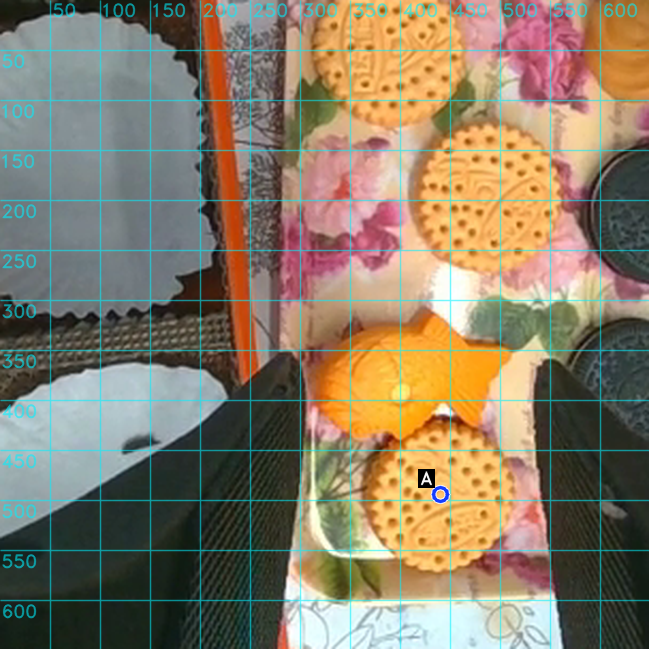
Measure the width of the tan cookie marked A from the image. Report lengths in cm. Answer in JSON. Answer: {"result_cm": 4.7}
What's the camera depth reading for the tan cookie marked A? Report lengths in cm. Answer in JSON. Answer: {"result_cm": 29.6}
